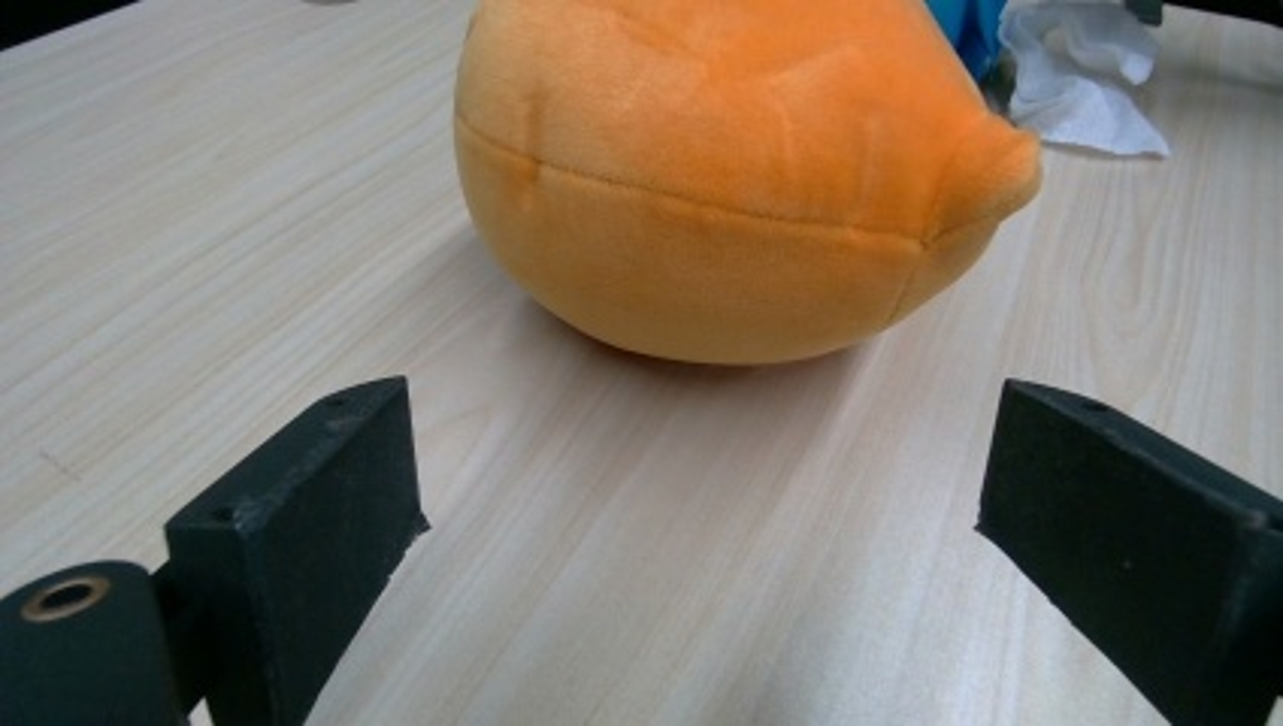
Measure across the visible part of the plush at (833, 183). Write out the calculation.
Real span ≈ 13.3 cm
Opposite edges: (461, 183), (1039, 183)
Apparent span = 1039 - 461 = 578 px
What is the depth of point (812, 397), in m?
0.205
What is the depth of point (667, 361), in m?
0.214
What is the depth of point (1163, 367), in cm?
21.4
